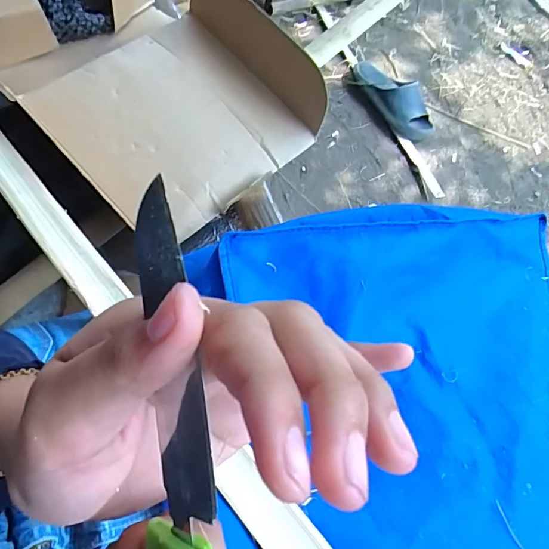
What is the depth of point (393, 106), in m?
1.211
